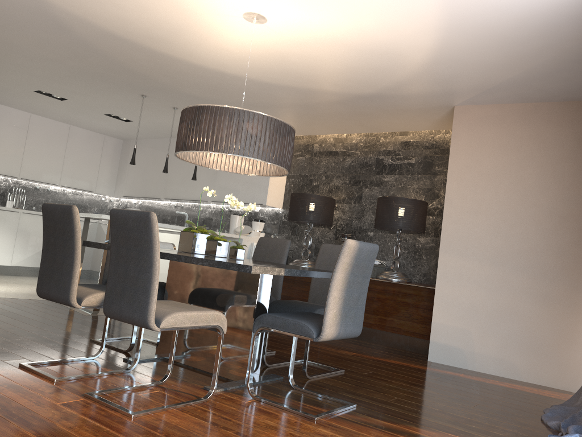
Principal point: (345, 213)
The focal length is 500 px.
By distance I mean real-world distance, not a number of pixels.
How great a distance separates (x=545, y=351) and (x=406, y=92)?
2.65m

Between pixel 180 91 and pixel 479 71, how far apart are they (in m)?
3.36

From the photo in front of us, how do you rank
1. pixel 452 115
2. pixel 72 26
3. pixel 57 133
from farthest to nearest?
pixel 57 133
pixel 452 115
pixel 72 26

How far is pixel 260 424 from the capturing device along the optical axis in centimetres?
246

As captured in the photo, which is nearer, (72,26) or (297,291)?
(72,26)

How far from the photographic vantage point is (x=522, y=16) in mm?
3145

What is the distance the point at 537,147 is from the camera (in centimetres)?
455

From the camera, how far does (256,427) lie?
7.91 ft

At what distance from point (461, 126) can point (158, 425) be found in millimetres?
3779

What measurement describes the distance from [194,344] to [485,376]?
2500 millimetres

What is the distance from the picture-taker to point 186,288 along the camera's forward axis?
138 inches

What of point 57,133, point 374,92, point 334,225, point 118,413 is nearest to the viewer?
point 118,413

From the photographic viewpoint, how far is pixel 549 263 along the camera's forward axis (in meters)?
4.37

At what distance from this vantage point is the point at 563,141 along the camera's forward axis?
14.6 ft

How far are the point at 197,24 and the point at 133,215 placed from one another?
2026 mm

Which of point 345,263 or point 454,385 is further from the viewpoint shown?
point 454,385

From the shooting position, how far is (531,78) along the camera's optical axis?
13.4 feet

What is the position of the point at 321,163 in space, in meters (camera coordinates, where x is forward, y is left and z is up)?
(7.00, 0.34, 0.71)

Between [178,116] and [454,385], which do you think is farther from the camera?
[178,116]

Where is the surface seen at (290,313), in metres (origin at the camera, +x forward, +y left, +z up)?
(3.00, 0.33, -0.60)

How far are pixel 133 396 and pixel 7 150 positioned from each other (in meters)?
6.58

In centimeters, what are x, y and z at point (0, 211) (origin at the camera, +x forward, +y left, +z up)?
(727, 502, 2)

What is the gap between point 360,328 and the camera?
2961 millimetres
